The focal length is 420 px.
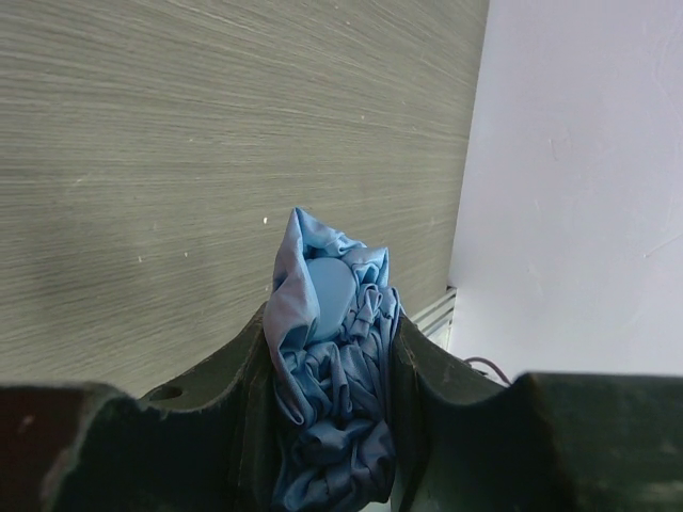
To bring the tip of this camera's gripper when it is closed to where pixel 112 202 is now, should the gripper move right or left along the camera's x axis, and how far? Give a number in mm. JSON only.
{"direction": "left", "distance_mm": 131}

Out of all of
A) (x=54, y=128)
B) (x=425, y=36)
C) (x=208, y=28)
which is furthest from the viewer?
(x=425, y=36)

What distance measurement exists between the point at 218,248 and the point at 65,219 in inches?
4.32

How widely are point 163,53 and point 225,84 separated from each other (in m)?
0.049

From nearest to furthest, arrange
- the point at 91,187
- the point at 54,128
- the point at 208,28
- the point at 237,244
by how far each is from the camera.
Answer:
the point at 54,128 < the point at 91,187 < the point at 208,28 < the point at 237,244

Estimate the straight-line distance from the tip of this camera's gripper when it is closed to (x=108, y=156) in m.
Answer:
0.173

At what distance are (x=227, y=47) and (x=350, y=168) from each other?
19.0 centimetres

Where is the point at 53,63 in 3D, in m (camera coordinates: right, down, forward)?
(-0.142, -0.096, 0.204)

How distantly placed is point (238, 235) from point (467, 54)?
0.535 m

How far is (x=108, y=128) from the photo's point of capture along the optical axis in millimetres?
232

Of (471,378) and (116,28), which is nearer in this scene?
(471,378)

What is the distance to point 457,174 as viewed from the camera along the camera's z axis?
73.6 cm

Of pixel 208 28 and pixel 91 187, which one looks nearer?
pixel 91 187

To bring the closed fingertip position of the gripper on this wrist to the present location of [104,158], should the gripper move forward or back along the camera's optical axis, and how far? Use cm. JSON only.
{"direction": "forward", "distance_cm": 8.4}

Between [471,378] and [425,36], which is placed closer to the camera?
[471,378]

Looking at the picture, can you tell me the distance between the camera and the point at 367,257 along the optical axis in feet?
0.400

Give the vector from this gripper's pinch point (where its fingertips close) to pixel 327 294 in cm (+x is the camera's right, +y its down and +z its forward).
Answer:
(-0.1, -0.8, -3.7)

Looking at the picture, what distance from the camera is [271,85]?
328 millimetres

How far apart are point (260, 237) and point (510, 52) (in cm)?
61.1

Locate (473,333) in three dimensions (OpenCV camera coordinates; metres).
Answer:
(0.267, 0.154, 0.855)

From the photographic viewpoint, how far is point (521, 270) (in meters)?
0.778

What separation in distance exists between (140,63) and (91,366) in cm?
18.3

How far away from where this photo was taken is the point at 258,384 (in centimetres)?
7.5

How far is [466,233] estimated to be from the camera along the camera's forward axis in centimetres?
81.2

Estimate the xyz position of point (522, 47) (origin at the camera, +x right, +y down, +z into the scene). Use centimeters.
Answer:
(30.6, -35.9, 70.6)

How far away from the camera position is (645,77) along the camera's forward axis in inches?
24.84

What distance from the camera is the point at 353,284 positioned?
11.6 cm
